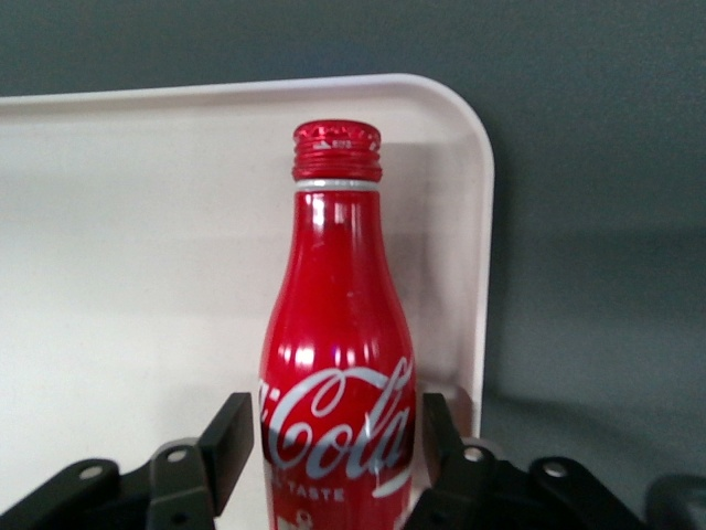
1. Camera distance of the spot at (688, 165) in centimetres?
14.0 cm
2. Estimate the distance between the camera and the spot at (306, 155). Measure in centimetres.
12.7 cm
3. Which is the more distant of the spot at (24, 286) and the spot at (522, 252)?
The spot at (24, 286)
